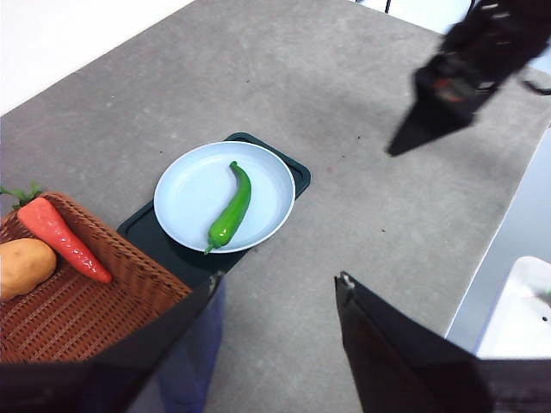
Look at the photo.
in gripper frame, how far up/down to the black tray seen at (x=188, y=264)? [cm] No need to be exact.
18 centimeters down
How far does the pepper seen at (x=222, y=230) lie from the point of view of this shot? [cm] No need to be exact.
52 centimeters
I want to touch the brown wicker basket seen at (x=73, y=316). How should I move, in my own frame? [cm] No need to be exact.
25 centimeters to the left; 21 centimeters down; 28 centimeters forward
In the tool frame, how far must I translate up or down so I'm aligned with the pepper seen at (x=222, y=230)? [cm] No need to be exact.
14 centimeters down
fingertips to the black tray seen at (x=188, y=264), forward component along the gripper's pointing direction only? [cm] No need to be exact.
35 centimeters
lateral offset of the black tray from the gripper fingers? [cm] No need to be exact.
13 centimeters to the left
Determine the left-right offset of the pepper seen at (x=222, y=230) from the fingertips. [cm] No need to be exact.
8 centimeters to the left
